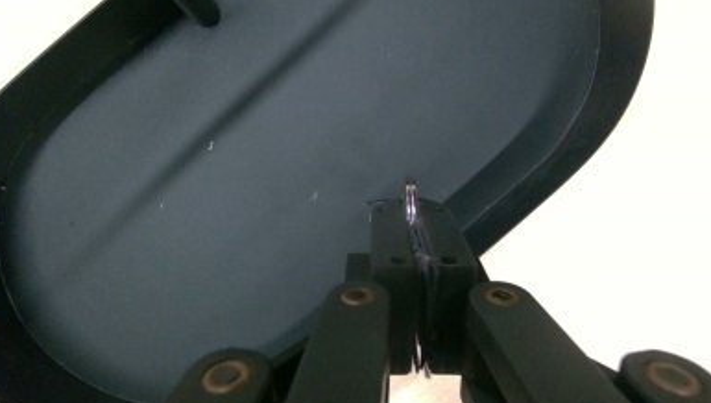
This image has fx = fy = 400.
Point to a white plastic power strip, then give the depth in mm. No white plastic power strip in view
Can you see the tray floor? Yes or no? Yes
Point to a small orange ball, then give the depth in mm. Not in this picture
